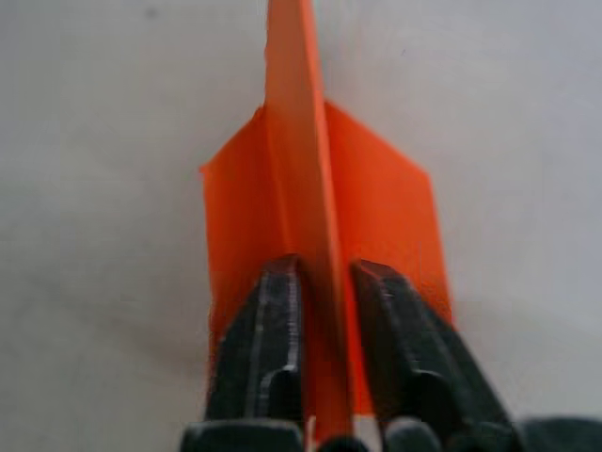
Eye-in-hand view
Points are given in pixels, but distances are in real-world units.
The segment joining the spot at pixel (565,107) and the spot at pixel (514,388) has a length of 0.098 m.
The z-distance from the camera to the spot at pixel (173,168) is 0.113 m.
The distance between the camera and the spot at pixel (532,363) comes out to 0.114 m.
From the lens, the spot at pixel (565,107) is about 0.130 m away.
